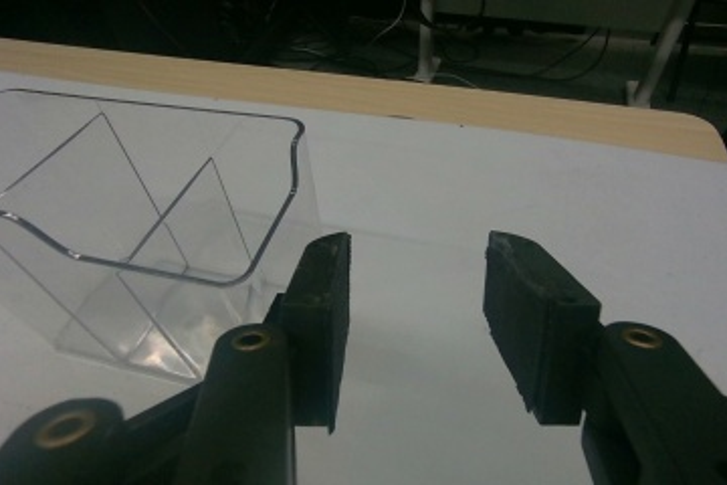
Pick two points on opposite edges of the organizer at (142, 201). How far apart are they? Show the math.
Actual size ~ 11.4 cm
Edge pixels: (116, 362), (143, 104)
Size in the image = sqrt((143 - 116)**2 + (362 - 104)**2) = 259 px
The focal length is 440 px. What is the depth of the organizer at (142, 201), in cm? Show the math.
Depth = focal length * actual size / size in the image = 440 * 11.4 / 259 = 19.4 cm
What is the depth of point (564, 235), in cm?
24.3
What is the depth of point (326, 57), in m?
1.72
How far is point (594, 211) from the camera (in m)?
0.26
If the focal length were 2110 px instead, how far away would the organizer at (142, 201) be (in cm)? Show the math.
Depth = focal length * actual size / size in the image = 2110 * 11.4 / 259 = 92.9 cm
